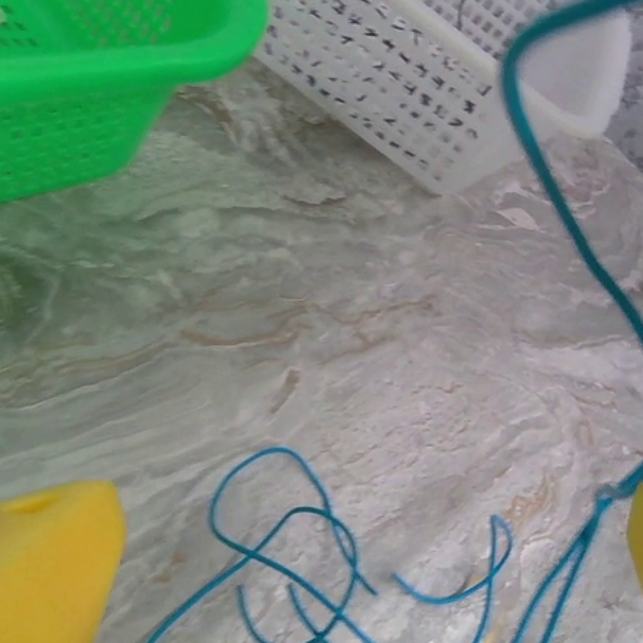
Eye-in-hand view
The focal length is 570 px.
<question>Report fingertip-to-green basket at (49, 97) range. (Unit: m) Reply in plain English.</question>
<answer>Close to 0.140 metres.</answer>
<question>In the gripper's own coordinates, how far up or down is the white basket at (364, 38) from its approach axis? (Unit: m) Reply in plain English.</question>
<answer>It's 0.068 metres up in the gripper's frame.</answer>
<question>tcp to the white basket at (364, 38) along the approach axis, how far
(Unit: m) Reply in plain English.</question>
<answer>About 0.254 metres, forward only.</answer>
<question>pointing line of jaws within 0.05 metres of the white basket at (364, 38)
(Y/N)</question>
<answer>N</answer>
